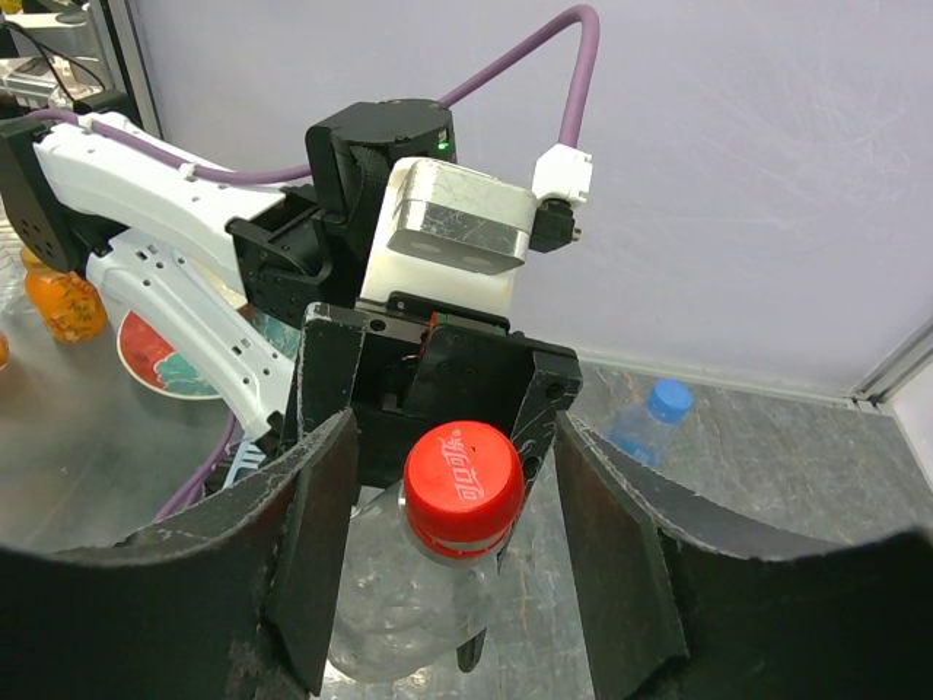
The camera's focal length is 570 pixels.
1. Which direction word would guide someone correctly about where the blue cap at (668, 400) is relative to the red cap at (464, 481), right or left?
Right
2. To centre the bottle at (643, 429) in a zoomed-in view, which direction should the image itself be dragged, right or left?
Left
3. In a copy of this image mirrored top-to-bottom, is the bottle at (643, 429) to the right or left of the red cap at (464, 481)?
Right
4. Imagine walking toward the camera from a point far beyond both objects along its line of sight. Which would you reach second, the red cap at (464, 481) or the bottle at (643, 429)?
The red cap
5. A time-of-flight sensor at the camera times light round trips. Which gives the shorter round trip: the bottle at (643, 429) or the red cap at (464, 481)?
The red cap
